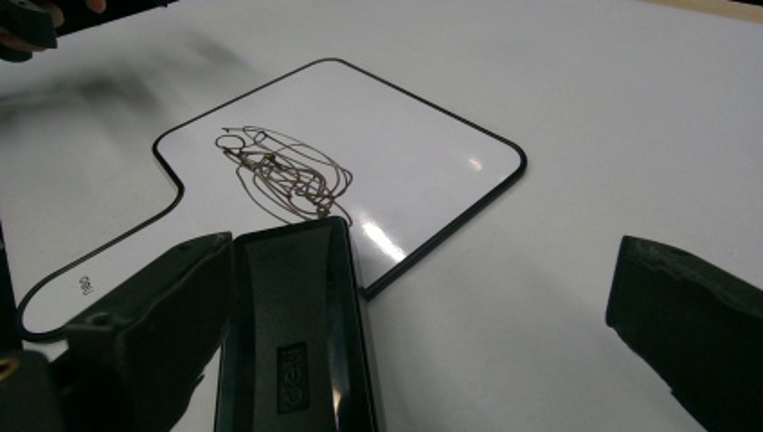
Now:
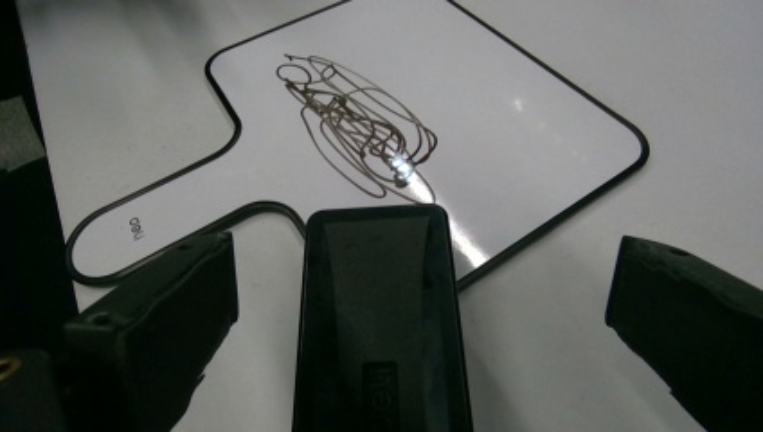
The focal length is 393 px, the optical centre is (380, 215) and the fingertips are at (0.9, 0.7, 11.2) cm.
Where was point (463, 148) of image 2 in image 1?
[375, 179]
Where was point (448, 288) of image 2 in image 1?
[348, 278]
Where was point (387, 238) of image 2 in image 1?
[297, 247]
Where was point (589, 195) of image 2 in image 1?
[480, 200]
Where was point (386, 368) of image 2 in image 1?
[297, 348]
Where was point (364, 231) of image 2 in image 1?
[277, 244]
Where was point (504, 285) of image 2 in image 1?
[415, 282]
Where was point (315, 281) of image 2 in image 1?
[237, 289]
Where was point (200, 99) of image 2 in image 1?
[149, 173]
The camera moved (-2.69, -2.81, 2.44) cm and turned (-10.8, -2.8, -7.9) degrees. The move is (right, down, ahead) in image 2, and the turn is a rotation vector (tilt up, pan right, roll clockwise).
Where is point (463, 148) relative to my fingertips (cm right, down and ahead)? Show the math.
In image 1: (375, 179)
Lens distortion: small
Without the rotation = (375, 179) rotated by (10.8, 2.8, 7.9) degrees = (405, 103)
Parallax in x = 405 - 463 = -58 px
Pixels from centre = 405 - 380 = 25 px
Depth = (focal length · move right - pixels from centre · move ahead) / parallax = (393 · (-2.69) - 25 · 2.44) / (-58) = (-1057.17 - 61) / (-58) = -1118.17 / (-58) = 19.3 cm
Right of the camera = (x - centre x) · depth / focal length = (463 - 380) · 19.3 / 393 = 4.1 cm
Down from the camera = (y - centre y) · depth / focal length = (148 - 215) · 19.3 / 393 = -3.3 cm
Offset = (right, down, depth) - fingertips = (4.1, -3.3, 19.3) - (0.9, 0.7, 11.2) = (3.2, -4.0, 8.1) cm
Between the fingers? no
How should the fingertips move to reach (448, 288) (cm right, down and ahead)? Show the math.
In image 1: (348, 278)
Lens distortion: small
Without the rotation = (348, 278) rotated by (10.8, 2.8, 7.9) degrees = (364, 200)
Parallax in y = 200 - 288 = -88 px
Pixels from centre = 200 - 215 = -15 px
Depth = (focal length · move down - pixels from centre · move ahead) / parallax = (393 · (-2.81) - (-15) · 2.44) / (-88) = (-1104.33 - (-36.6)) / (-88) = -1067.73 / (-88) = 12.1 cm
Right of the camera = (x - centre x) · depth / focal length = (448 - 380) · 12.1 / 393 = 2.1 cm
Down from the camera = (y - centre y) · depth / focal length = (288 - 215) · 12.1 / 393 = 2.2 cm
Offset = (right, down, depth) - fingertips = (2.1, 2.2, 12.1) - (0.9, 0.7, 11.2) = (1.2, 1.5, 0.9) cm
Between the fingers? maybe
